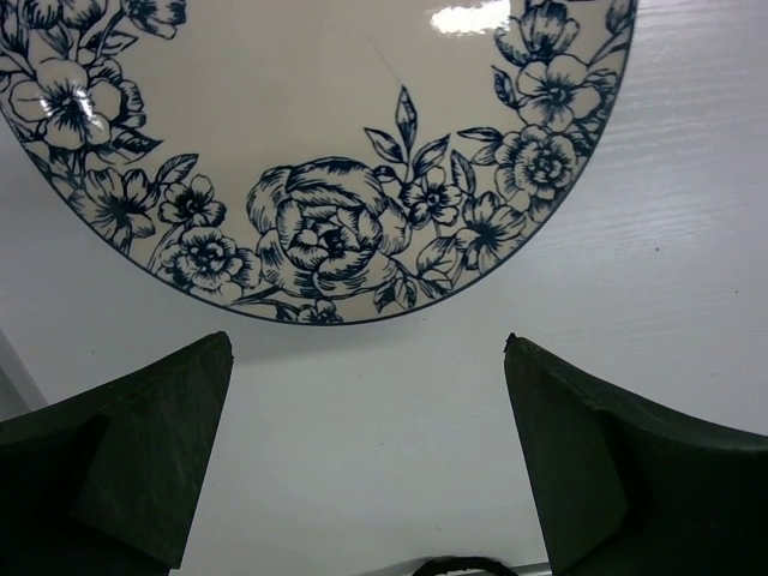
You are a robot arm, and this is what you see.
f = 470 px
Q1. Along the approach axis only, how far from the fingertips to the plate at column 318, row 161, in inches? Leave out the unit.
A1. 3.1

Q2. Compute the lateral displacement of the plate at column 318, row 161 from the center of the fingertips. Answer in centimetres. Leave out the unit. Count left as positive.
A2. +2.1

